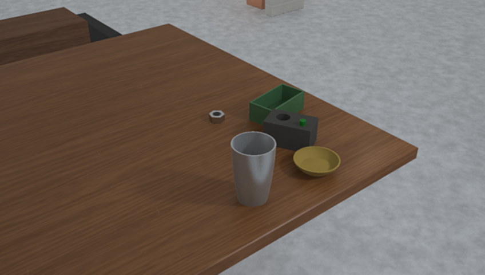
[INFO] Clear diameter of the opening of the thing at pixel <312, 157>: 9 centimetres
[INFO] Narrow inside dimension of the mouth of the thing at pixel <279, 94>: 6 centimetres
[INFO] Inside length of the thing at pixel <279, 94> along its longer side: 12 centimetres
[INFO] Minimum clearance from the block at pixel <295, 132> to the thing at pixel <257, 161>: 14 centimetres
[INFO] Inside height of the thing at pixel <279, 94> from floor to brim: 4 centimetres
